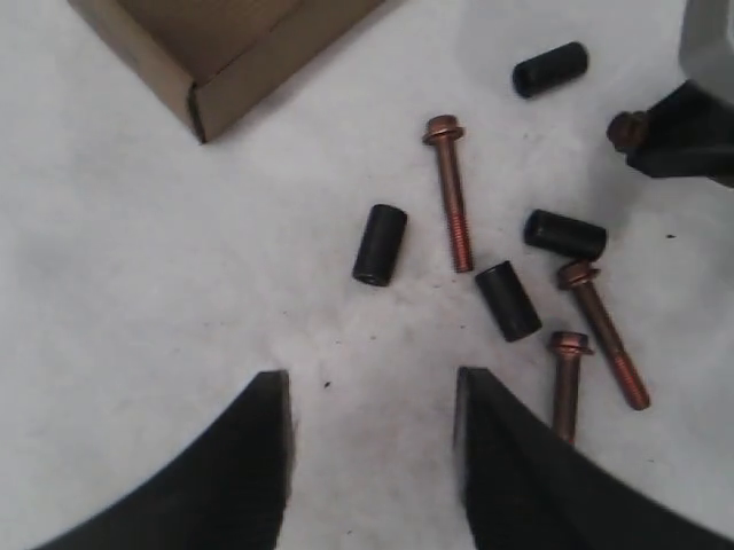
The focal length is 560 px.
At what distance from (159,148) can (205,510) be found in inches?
8.50

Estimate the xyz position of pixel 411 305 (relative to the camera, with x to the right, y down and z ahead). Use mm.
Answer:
(20, 25, 261)

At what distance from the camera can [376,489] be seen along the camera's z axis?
240 millimetres

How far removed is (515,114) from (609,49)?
6.8 centimetres

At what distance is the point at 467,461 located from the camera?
0.349ft

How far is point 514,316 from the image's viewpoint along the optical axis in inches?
9.83

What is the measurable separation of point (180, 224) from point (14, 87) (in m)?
0.094

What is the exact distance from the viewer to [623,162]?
29.5 centimetres

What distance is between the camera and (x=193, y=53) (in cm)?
26.8

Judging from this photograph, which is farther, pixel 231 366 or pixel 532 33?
pixel 532 33

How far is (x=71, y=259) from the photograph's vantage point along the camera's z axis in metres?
0.239

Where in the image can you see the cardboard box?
(247, 34)

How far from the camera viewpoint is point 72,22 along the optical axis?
262mm

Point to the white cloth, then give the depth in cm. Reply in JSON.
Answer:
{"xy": [116, 288], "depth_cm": 23.9}

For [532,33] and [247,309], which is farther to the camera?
[532,33]

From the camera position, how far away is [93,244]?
0.242 metres

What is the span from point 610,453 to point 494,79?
0.190 meters

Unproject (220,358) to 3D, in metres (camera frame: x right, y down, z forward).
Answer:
(-0.062, 0.046, 0.241)
